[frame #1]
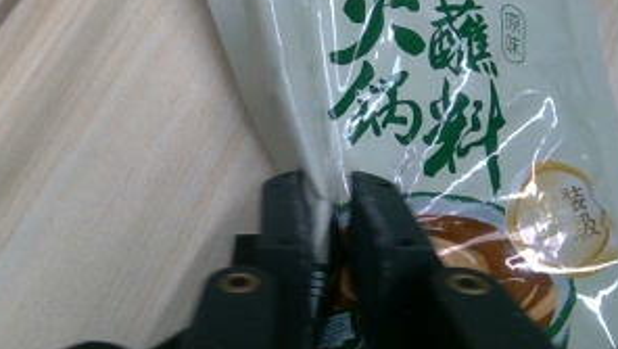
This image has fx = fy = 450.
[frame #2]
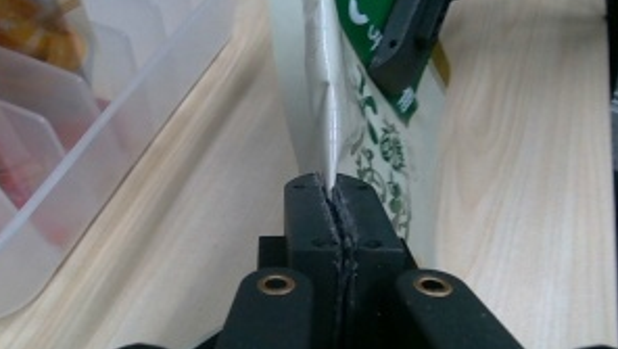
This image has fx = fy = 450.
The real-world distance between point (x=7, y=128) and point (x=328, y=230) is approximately 13.0 cm.
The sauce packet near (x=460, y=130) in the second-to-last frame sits 9.7 cm from the camera.
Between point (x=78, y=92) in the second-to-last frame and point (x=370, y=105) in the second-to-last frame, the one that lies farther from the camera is point (x=78, y=92) in the second-to-last frame.
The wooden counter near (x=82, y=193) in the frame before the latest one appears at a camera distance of 11.2 cm.
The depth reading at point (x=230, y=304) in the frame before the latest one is 6.4 cm.
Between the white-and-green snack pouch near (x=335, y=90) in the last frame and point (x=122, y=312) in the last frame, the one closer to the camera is the white-and-green snack pouch near (x=335, y=90) in the last frame.
